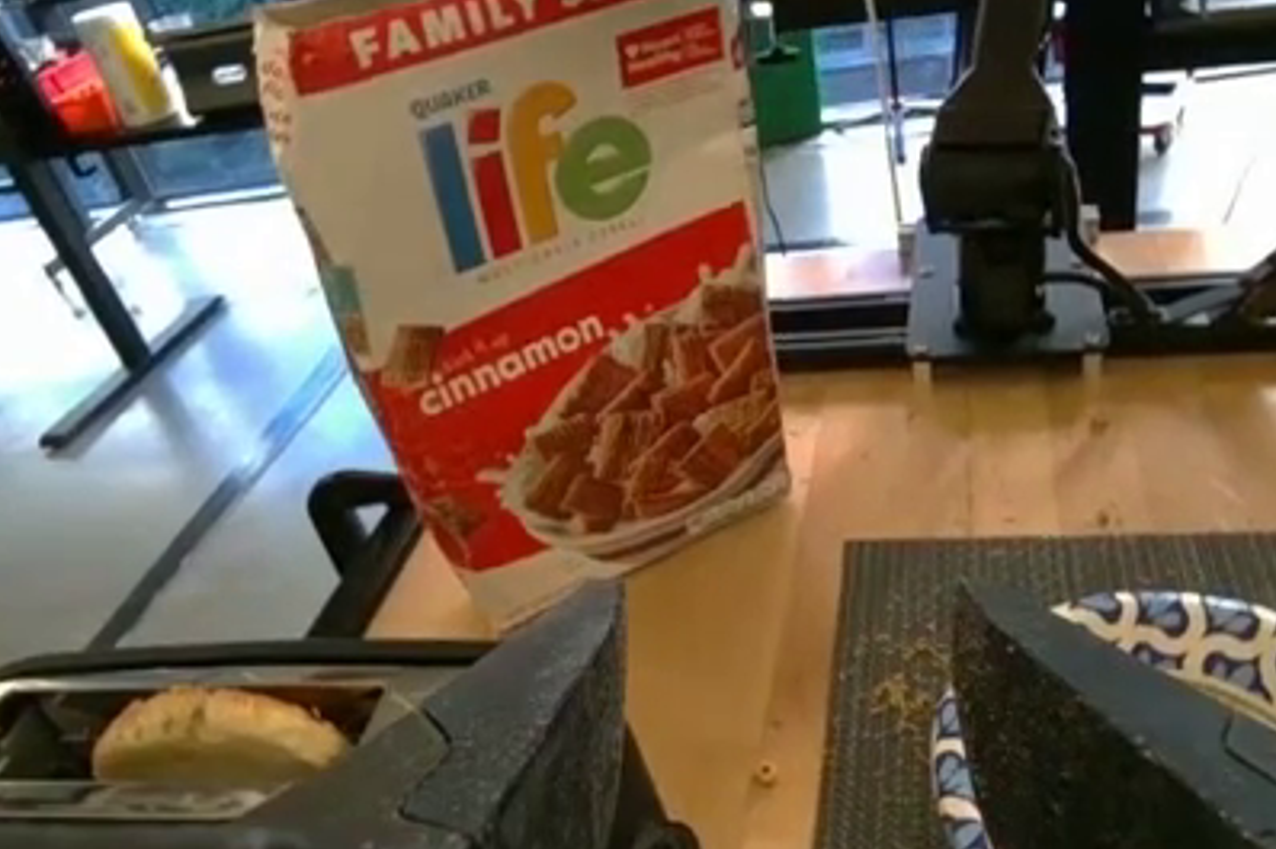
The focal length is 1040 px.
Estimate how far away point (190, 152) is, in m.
3.70
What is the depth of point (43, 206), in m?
2.57
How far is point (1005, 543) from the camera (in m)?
0.56
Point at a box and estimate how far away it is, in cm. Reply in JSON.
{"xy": [504, 94], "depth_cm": 44.3}
